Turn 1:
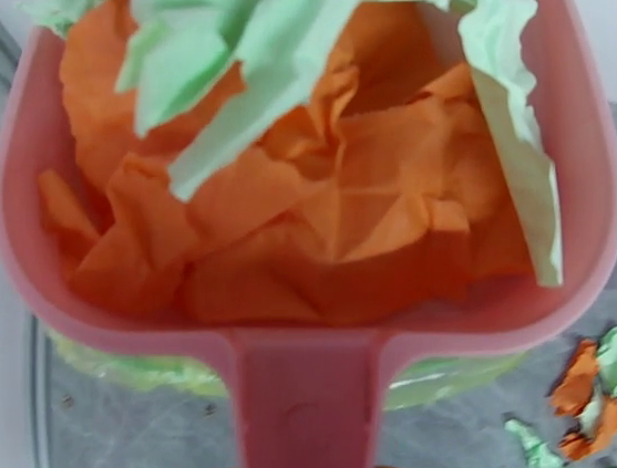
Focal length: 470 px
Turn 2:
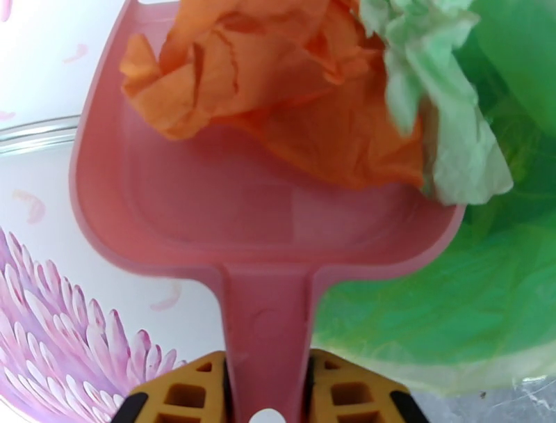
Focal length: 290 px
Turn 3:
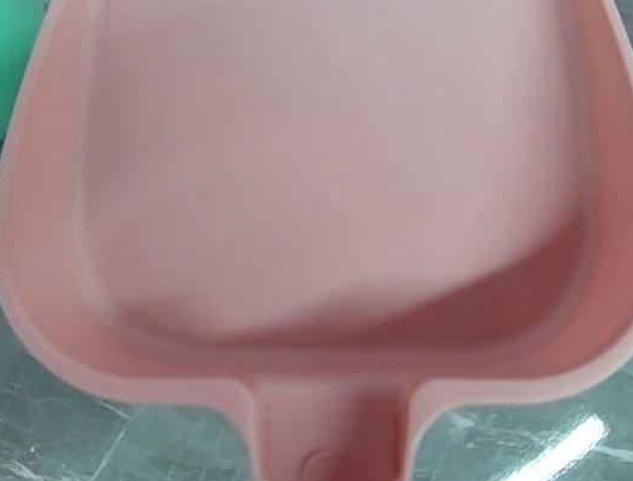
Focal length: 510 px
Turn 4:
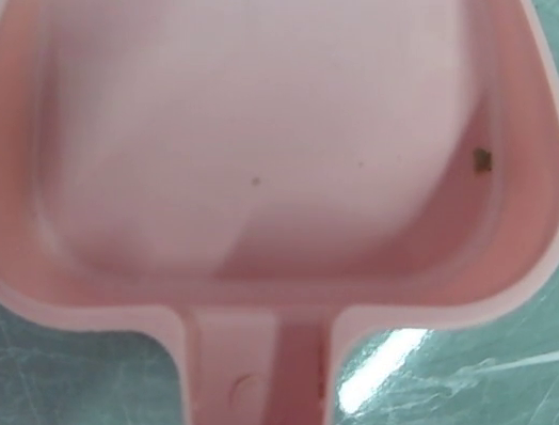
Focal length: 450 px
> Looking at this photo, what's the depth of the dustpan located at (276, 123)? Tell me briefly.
About 10.6 centimetres from the camera.
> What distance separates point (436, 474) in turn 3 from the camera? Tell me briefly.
Around 24.8 centimetres.
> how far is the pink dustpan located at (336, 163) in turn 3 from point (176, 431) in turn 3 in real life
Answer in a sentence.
I get 19.4 centimetres.
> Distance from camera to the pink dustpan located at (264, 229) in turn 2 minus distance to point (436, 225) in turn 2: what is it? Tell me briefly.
by 2.7 centimetres
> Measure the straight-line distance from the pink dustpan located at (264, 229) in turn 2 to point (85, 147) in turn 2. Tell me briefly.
roughly 7.3 centimetres
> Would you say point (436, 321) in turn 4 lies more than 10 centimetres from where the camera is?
No.
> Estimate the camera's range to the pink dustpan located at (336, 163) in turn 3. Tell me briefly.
11.4 centimetres or so.
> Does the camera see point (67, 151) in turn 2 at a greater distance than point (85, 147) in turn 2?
Yes.
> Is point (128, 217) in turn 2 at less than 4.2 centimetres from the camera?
No.
